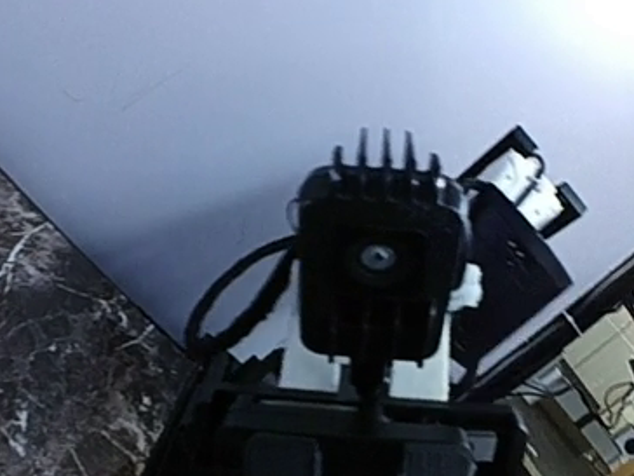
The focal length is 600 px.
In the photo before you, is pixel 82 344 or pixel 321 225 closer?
pixel 321 225

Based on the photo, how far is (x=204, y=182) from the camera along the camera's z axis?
691 mm

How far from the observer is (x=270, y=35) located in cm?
64.3

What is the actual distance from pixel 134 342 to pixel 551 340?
1.621 ft

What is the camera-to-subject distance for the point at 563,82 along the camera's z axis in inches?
24.97

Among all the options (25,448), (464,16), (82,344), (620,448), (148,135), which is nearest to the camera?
(25,448)

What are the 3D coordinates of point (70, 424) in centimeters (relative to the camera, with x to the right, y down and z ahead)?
(-20.5, 14.9, 44.8)

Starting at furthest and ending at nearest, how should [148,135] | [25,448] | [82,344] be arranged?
[148,135] → [82,344] → [25,448]

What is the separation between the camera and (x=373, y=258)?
0.438ft

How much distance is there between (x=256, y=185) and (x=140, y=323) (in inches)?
8.06

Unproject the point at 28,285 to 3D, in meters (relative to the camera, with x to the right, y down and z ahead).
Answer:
(-0.277, 0.040, 0.529)

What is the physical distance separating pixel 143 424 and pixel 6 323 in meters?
0.159

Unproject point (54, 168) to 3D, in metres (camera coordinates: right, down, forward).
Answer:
(-0.324, -0.092, 0.693)

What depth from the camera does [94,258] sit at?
0.721m

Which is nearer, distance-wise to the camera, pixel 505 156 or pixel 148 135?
pixel 505 156

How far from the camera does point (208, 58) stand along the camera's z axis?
2.140ft

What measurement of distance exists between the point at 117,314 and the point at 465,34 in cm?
48.8

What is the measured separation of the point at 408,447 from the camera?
0.151 meters

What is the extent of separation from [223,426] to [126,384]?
1.403 ft

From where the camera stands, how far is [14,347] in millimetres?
458

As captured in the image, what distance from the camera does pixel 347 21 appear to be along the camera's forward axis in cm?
63.3

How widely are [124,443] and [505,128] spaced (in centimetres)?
51.8

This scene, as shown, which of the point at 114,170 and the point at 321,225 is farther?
the point at 114,170
